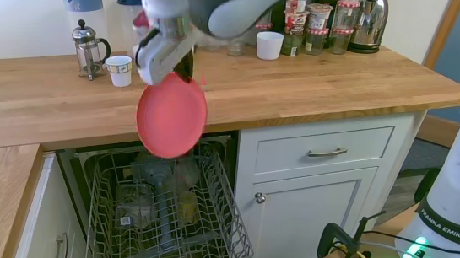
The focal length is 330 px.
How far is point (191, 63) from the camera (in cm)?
70.7
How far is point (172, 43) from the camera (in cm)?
60.6
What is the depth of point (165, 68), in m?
0.629
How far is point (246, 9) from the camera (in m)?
0.436
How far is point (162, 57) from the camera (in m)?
0.606
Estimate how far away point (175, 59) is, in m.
0.639
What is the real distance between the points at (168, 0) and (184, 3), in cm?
3.1
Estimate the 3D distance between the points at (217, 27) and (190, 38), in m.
0.201
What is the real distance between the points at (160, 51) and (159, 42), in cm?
1.4
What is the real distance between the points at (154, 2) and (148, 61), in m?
0.097
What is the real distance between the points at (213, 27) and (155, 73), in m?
0.191
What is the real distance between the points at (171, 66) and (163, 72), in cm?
2.5
